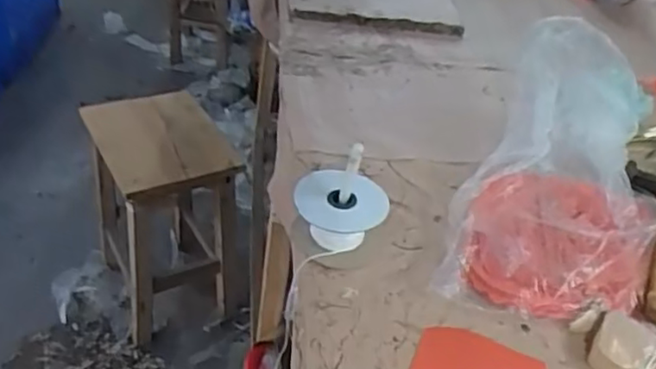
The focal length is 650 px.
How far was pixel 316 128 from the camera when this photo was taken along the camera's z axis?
78.7cm

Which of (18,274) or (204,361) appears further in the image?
(18,274)

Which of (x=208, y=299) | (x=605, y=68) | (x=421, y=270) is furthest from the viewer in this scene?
(x=208, y=299)

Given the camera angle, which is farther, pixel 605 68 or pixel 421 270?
pixel 605 68

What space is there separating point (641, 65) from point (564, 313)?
0.727 metres

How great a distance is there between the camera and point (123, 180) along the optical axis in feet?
3.830

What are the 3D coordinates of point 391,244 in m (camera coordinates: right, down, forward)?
(0.064, 0.061, 0.657)

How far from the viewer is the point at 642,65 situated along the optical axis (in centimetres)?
115.2

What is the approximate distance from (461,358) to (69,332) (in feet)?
3.556

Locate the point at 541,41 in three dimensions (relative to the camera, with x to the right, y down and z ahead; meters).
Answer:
(0.251, -0.168, 0.762)

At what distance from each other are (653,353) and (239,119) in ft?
5.476

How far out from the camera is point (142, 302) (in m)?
1.327

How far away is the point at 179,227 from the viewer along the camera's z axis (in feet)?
5.115

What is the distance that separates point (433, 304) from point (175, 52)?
198.0cm

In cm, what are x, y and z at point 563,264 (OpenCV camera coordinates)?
(22.8, 7.7, 62.9)

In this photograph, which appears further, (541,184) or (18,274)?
(18,274)

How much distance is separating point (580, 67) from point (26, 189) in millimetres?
1547

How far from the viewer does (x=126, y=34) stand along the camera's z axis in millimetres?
2495

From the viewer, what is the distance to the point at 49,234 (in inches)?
68.80

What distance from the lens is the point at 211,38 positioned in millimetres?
2403

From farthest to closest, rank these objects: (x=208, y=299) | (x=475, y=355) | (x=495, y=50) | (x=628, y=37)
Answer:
(x=208, y=299) > (x=628, y=37) > (x=495, y=50) > (x=475, y=355)

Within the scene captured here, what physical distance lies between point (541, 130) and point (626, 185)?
4.81 inches

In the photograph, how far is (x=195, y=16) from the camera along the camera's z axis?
2.509m
